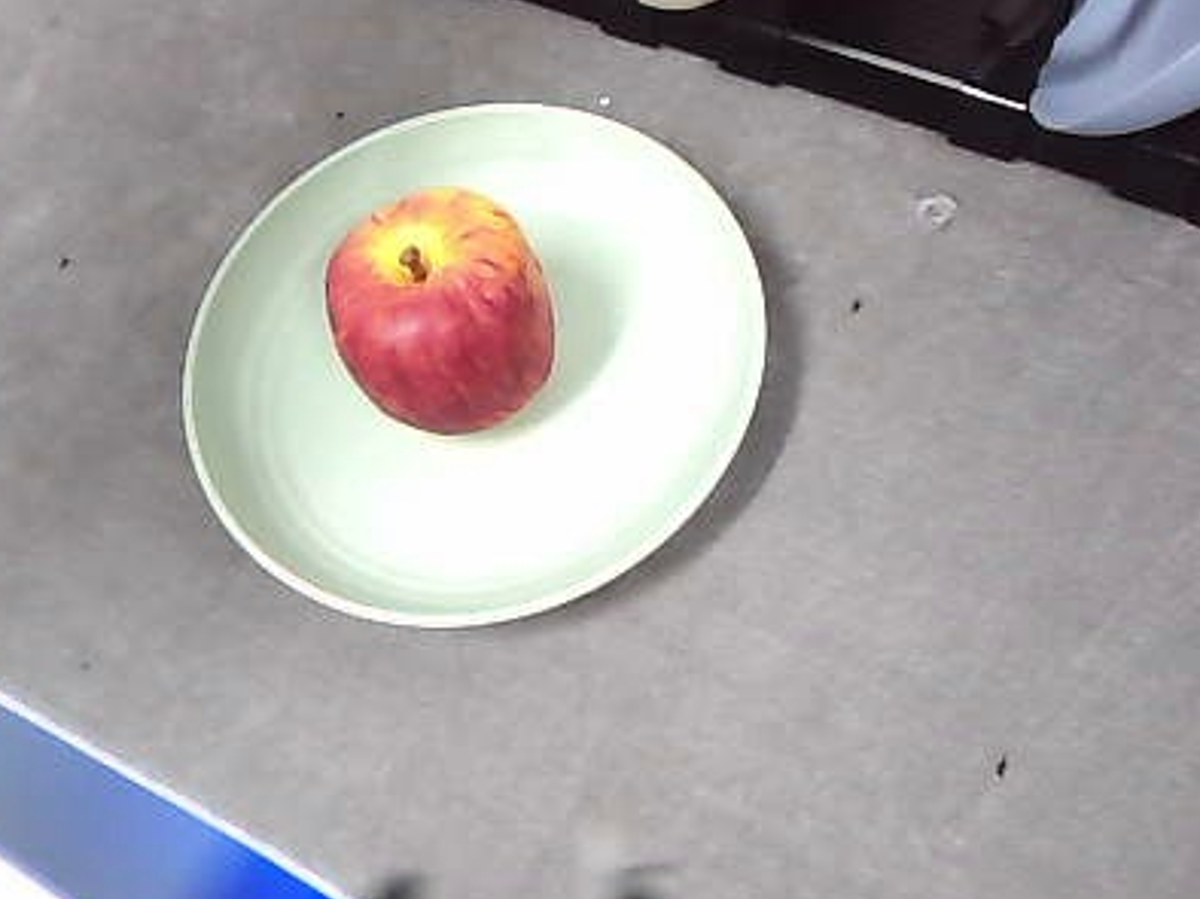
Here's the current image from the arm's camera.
how wide the green plate at [403, 525] is?
a) 20.0cm
b) 10.3cm
Answer: a
What's the spatial distance between the apple at [437, 284] and the green plate at [403, 525]?
a) 8.6cm
b) 4.3cm
c) 6.1cm
d) 3.0cm
Answer: a
Do you know how wide the apple at [437, 284] is?
a) 6.9cm
b) 13.8cm
c) 9.7cm
Answer: a
